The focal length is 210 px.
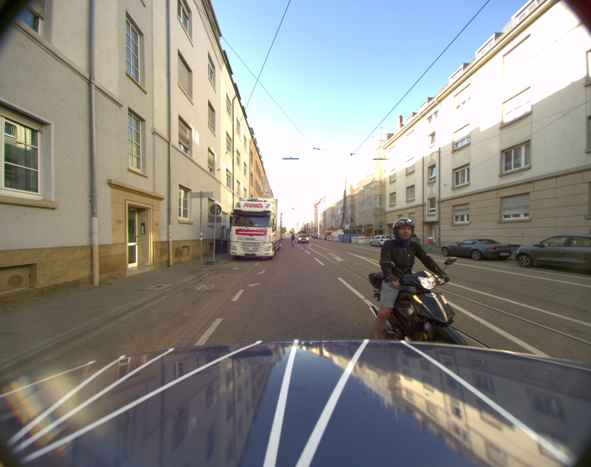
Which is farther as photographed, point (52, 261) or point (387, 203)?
point (387, 203)

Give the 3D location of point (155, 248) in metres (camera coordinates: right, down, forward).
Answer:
(-5.59, 0.50, 8.20)

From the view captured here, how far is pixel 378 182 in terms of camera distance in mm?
30943

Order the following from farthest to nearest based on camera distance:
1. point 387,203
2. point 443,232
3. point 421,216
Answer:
point 387,203 > point 421,216 > point 443,232

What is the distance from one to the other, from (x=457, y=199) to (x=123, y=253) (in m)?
22.9

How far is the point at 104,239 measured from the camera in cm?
596

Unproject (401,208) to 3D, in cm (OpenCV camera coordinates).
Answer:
(1347, -343, 2658)

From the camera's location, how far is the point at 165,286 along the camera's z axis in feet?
20.8

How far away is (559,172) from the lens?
443 inches

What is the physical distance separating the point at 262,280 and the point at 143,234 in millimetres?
4784

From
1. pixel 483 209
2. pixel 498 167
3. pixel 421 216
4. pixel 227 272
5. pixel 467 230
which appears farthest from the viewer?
pixel 421 216

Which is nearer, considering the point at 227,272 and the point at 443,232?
the point at 227,272

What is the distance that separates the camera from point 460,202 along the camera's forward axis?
699 inches

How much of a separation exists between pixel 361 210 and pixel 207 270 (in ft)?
104

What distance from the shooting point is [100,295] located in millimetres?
5255

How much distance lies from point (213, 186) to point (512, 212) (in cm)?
2035

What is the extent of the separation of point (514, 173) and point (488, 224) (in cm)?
368

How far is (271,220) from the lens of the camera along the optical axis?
38.6 ft

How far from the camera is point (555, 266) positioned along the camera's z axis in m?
8.53

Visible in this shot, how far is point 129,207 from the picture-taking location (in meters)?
6.90

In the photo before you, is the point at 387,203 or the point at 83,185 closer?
the point at 83,185

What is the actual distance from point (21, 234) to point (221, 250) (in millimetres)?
10806

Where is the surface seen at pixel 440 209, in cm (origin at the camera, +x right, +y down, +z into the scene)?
(1382, -253, 1989)
